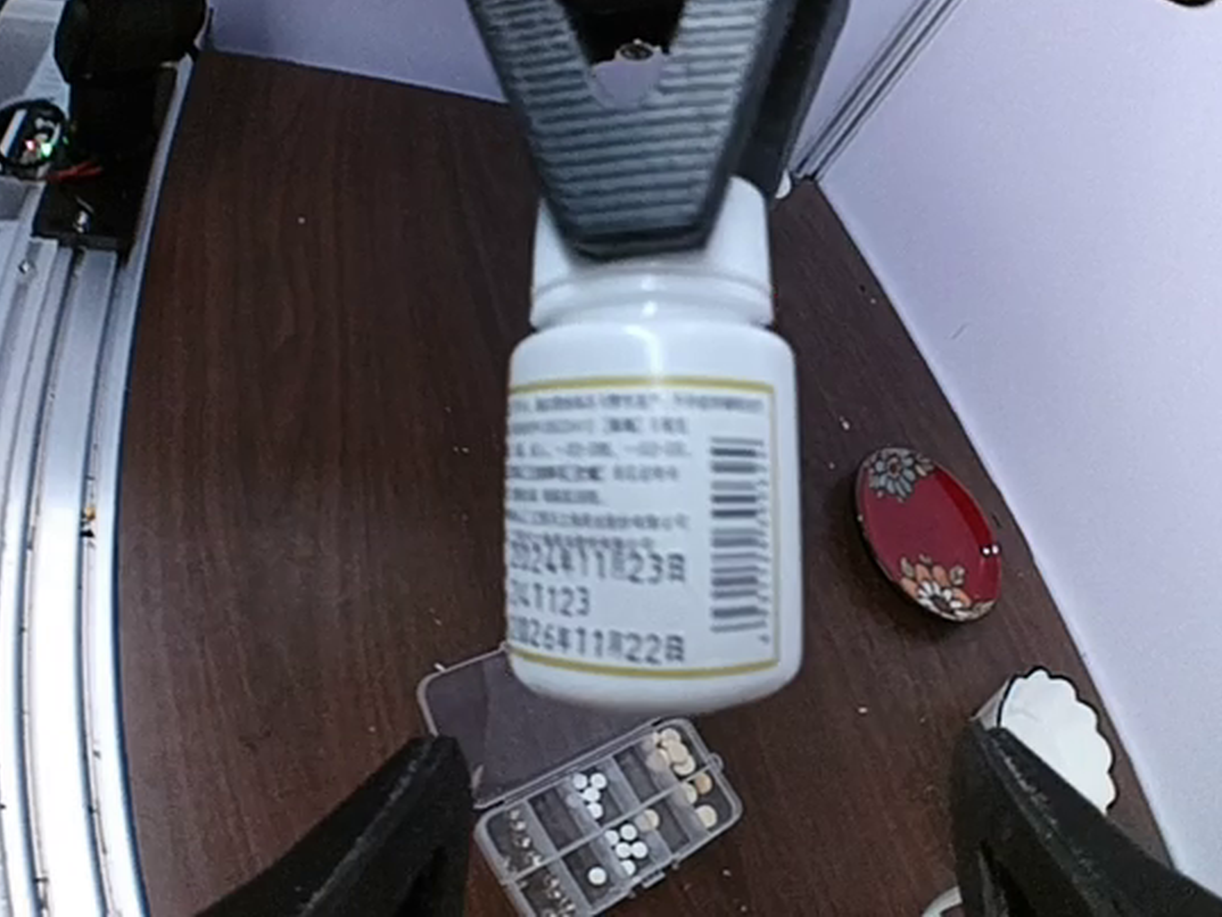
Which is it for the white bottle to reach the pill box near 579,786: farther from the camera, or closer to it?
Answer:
farther
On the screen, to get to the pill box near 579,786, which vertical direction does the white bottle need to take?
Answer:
down
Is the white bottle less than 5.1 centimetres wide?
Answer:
yes
